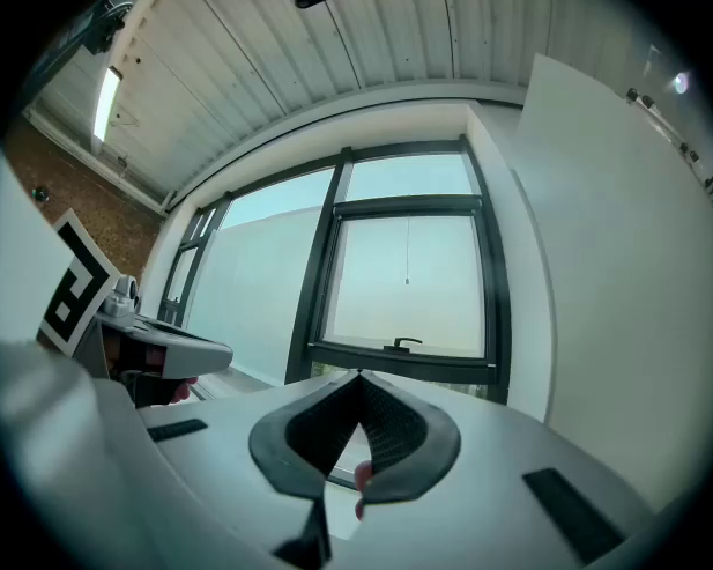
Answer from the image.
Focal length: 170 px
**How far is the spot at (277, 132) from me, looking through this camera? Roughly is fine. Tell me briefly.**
The estimated depth of the spot at (277, 132) from the camera is 46 inches.

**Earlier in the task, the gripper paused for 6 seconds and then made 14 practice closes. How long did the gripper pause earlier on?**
The gripper paused for 6 seconds.

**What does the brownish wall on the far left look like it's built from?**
Brick

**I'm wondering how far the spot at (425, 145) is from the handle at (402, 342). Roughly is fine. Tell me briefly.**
The distance separating the handle at (402, 342) and the spot at (425, 145) is roughly 56 inches.

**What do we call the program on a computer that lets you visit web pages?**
A web browser

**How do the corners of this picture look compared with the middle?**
Dark, nearly black

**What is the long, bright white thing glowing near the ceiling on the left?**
A strip light

